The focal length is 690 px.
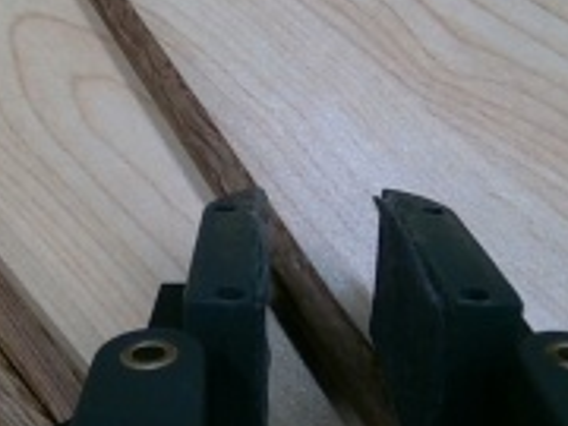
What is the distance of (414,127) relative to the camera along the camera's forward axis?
130 millimetres

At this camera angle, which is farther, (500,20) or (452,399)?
(500,20)

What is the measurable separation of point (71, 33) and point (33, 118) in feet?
0.072

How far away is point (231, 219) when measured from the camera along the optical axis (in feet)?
0.301

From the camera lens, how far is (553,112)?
132 mm

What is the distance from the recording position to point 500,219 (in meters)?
0.121

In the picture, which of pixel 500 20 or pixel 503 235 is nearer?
pixel 503 235

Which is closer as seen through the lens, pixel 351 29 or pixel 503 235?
pixel 503 235

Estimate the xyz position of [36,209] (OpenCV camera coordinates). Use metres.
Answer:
(-0.044, -0.001, 0.120)

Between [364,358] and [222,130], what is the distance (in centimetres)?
5.0

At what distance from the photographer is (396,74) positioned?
136 mm

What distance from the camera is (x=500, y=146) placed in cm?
12.8

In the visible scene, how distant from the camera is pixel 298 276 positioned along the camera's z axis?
0.109 meters

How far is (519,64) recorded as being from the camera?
0.138 meters

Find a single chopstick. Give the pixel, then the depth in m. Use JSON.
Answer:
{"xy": [137, 52], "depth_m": 0.137}

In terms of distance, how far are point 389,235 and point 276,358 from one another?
3.0 cm

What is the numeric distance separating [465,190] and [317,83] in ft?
0.116

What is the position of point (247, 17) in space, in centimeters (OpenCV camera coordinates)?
(-0.8, -4.0, 14.3)
